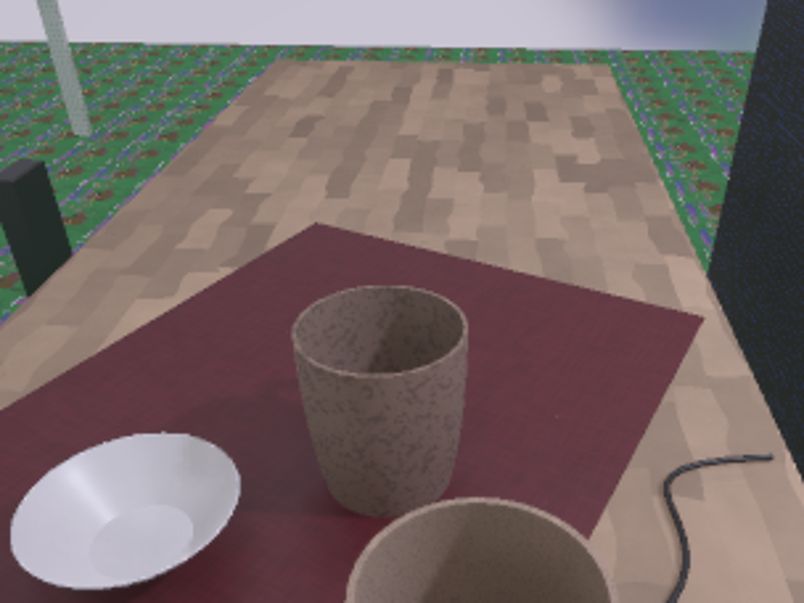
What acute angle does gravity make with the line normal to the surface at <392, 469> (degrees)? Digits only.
84
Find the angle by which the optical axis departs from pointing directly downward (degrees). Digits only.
61
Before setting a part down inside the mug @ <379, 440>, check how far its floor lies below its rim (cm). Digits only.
10.2
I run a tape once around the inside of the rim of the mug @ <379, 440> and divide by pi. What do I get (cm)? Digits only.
9.0
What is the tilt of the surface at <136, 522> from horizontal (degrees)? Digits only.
1
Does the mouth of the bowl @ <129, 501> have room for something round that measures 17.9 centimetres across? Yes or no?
no
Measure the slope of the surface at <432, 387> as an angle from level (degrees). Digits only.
89
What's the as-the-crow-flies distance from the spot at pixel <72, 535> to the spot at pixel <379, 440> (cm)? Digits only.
17.6
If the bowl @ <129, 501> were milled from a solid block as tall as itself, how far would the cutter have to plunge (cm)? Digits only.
2.9
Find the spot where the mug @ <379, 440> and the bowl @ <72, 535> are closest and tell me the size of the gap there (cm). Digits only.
4.4
